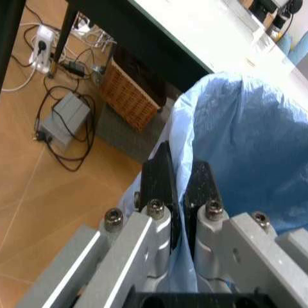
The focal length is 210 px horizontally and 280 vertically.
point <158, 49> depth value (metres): 0.25
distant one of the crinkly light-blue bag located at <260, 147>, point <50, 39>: point <50, 39>
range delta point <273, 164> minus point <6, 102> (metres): -0.72
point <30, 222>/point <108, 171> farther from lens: point <108, 171>
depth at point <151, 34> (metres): 0.24
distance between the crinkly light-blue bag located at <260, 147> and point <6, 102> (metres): 1.06
